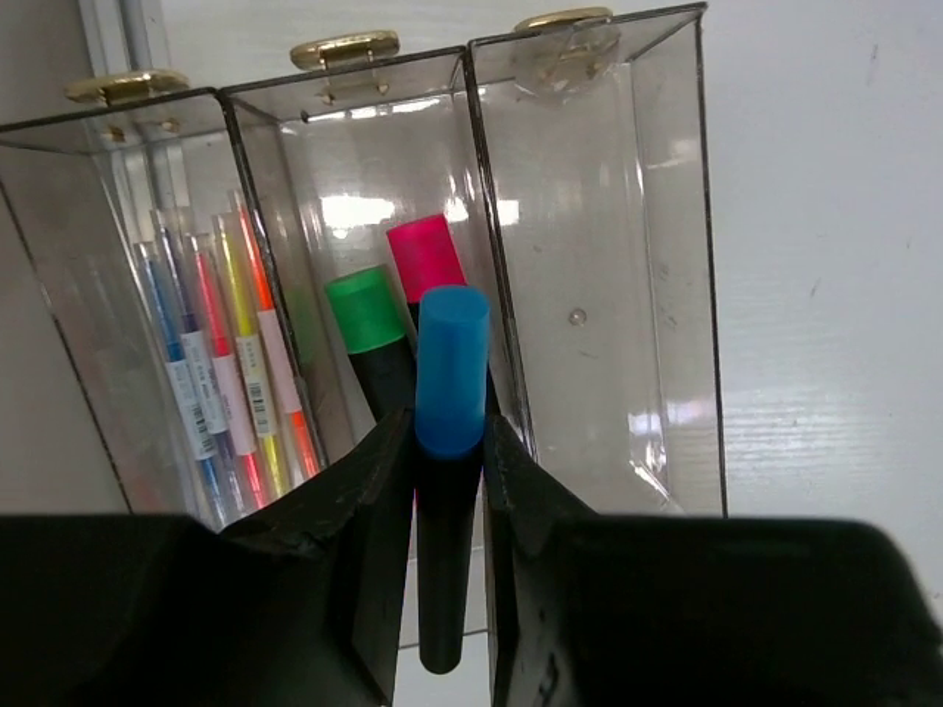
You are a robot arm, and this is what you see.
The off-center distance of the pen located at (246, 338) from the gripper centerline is 10 cm to the left.
